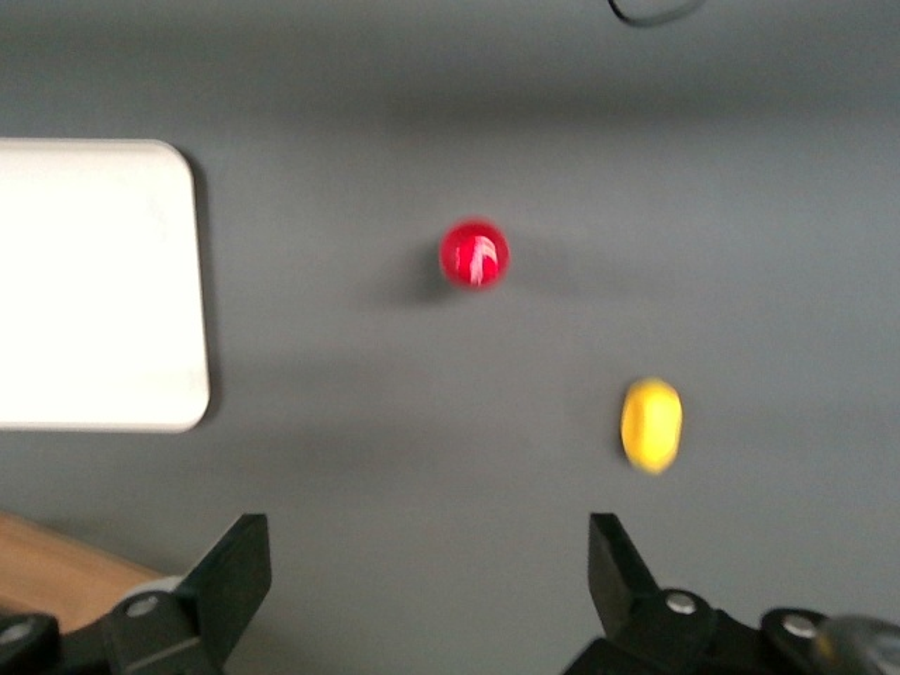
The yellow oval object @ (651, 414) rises 0.039 meters from the table.
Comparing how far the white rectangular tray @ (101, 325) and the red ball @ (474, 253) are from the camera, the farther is the white rectangular tray.
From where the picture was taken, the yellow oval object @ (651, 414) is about 0.483 meters away.
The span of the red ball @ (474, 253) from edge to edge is 0.047 meters.
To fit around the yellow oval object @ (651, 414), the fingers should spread 0.051 meters.
